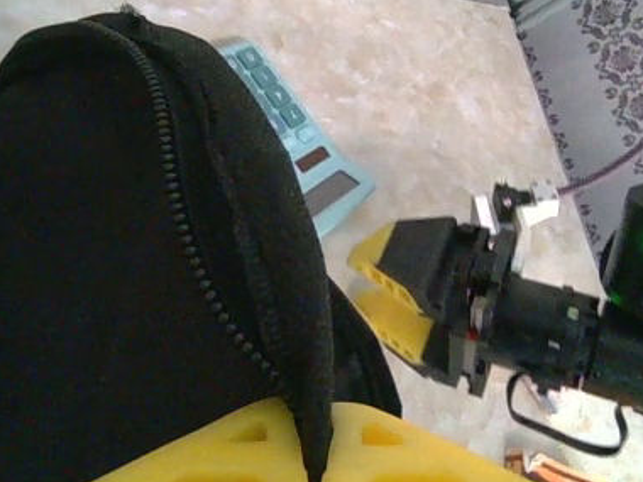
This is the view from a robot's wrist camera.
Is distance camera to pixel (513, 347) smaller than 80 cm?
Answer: yes
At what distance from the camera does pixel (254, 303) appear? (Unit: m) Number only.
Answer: 0.089
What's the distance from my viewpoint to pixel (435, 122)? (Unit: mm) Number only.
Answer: 609
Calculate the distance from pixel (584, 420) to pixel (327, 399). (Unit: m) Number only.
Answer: 0.611
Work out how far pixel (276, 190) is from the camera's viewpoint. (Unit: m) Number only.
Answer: 0.093
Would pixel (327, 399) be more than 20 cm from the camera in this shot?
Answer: no
